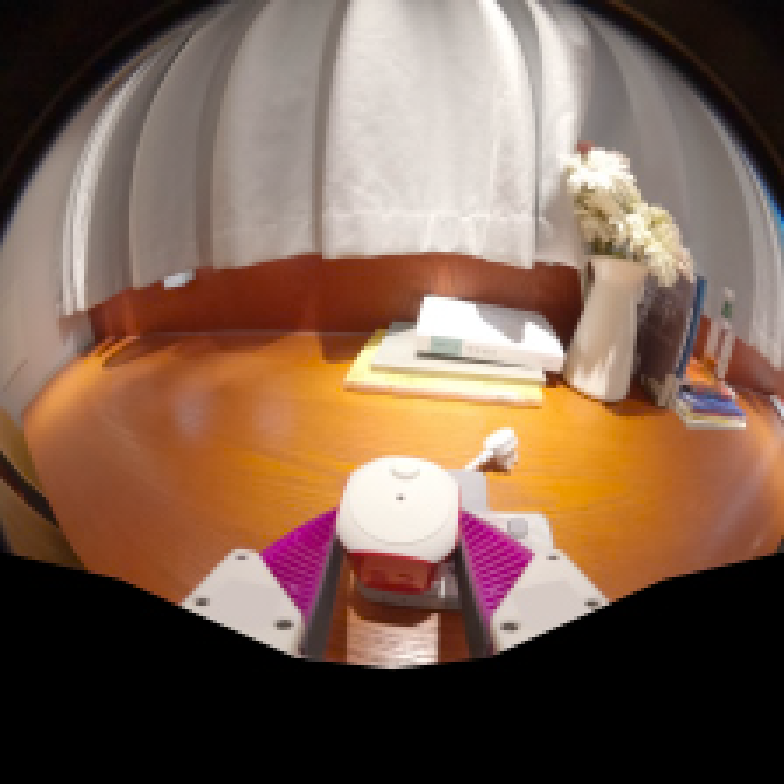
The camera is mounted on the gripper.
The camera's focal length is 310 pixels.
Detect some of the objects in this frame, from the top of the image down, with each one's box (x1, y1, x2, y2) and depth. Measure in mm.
1. white vase: [564, 256, 648, 402]; 373 mm
2. white book: [416, 298, 564, 371]; 435 mm
3. white book: [371, 322, 546, 385]; 464 mm
4. yellow book: [343, 329, 542, 406]; 429 mm
5. white power plug: [466, 427, 518, 472]; 279 mm
6. gray power strip: [354, 469, 553, 609]; 194 mm

